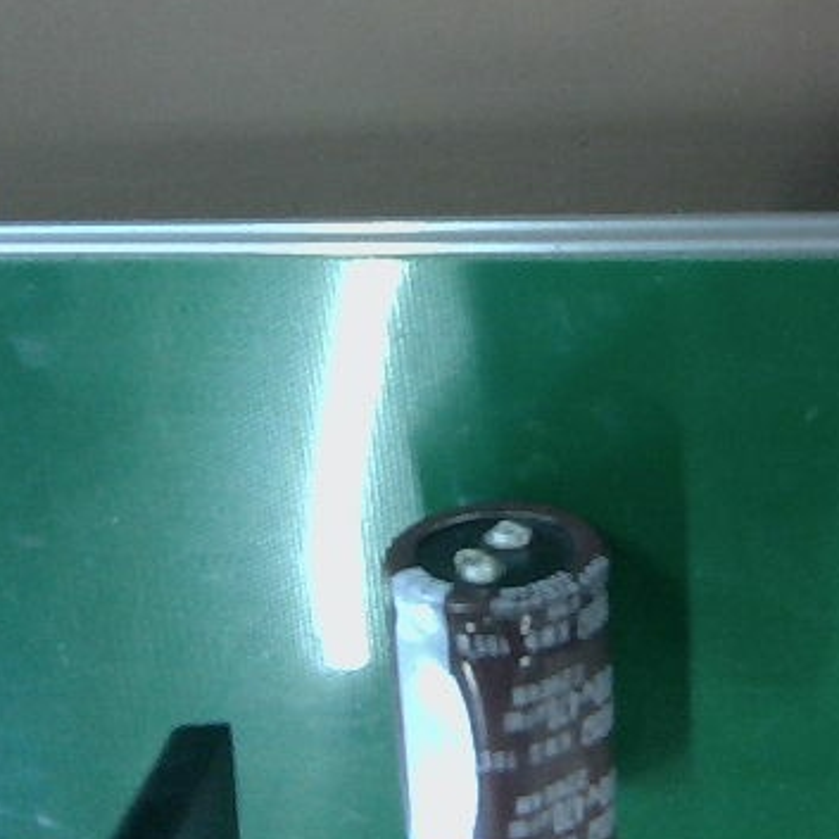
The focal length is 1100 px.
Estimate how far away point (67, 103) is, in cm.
24.1
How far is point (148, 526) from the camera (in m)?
0.181
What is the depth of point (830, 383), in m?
0.145
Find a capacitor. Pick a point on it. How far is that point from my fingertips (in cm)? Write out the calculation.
Where the fingertips would meet: at (564, 741), depth ≈ 16.0 cm
Capacitor: at (500, 585), depth ≈ 14.5 cm
Ahead = object depth - fingertip depth = 14.5 - 16.0 = -1.5 cm
Right of the fingertips ≈ -0.9 cm
Down from the fingertips ≈ -2.6 cm
Distance = √(ahead² + right² + down²) = √((-1.5)² + (-0.9)² + (-2.6)²) = 3.1 cm
